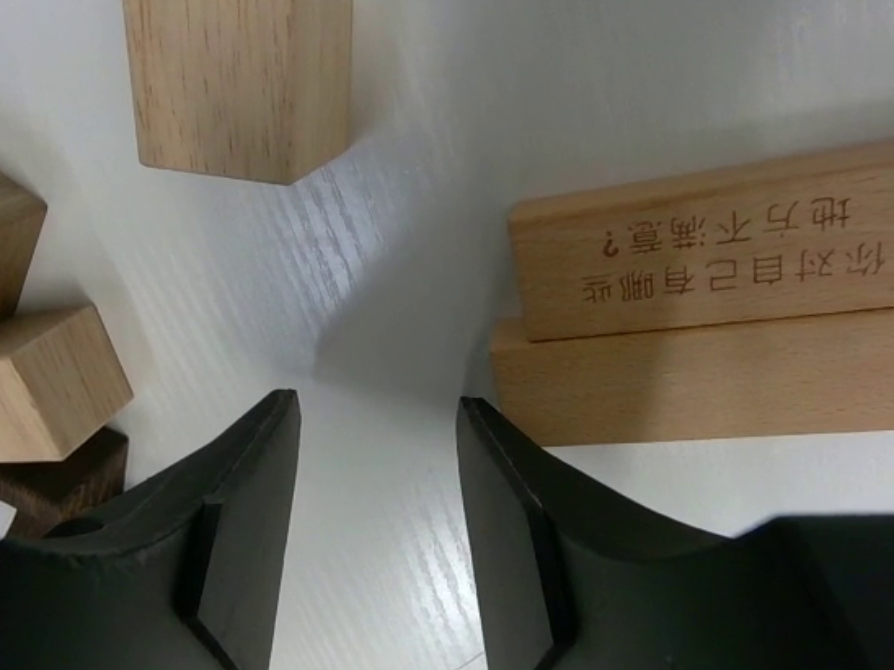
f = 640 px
Horizontally in the image, the tan cube seen at <39, 382> is, relative to the light tan wood block seen at <238, 72>, to the left.
Toward the tan cube seen at <39, 382>, the light tan wood block seen at <238, 72> must move in the image in this vertical direction: down.
the depth move for the light tan wood block seen at <238, 72> to reach the tan cube seen at <39, 382>, relative to the camera, is farther
